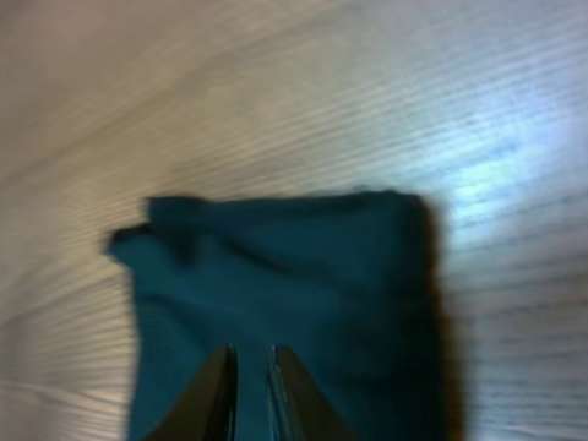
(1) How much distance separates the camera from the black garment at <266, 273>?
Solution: Approximately 21.3 centimeters.
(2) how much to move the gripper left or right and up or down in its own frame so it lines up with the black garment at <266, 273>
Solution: Right by 0.8 centimeters, down by 4.4 centimeters.
